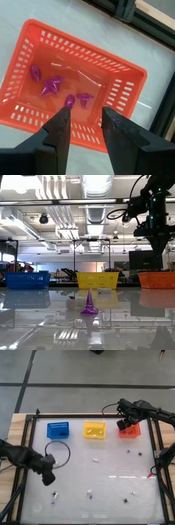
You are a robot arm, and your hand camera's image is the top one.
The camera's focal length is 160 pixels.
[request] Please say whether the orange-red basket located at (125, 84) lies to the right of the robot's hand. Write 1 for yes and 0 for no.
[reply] 1
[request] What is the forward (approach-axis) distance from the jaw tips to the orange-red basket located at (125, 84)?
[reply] 11cm forward.
